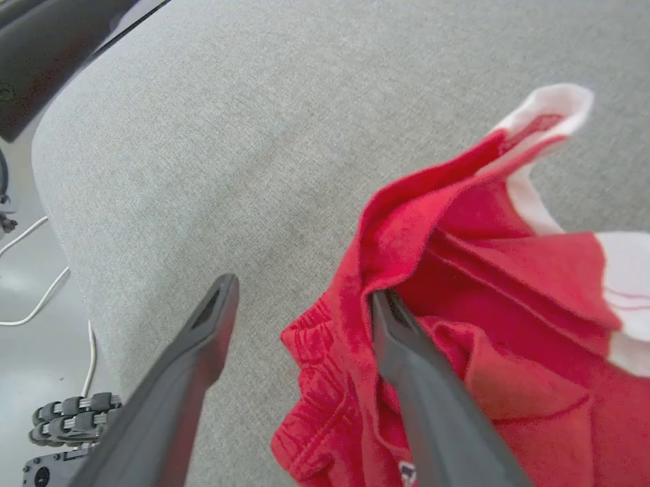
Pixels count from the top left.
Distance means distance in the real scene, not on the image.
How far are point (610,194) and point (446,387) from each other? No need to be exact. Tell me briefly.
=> Roughly 135 millimeters.
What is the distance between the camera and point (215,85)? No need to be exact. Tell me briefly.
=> Roughly 270 millimeters from the viewpoint.
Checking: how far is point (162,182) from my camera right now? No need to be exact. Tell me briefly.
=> Roughly 239 millimeters from the viewpoint.
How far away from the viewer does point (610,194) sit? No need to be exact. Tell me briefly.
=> Maybe 149 millimeters.
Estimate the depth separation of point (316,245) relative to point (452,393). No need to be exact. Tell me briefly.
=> About 106 millimeters further away.
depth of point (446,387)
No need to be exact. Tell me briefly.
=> Somewhere near 71 millimeters.
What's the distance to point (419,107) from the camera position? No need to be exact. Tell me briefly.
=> Roughly 198 millimeters from the viewpoint.
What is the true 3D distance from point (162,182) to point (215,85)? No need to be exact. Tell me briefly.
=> Around 96 millimeters, point to point.
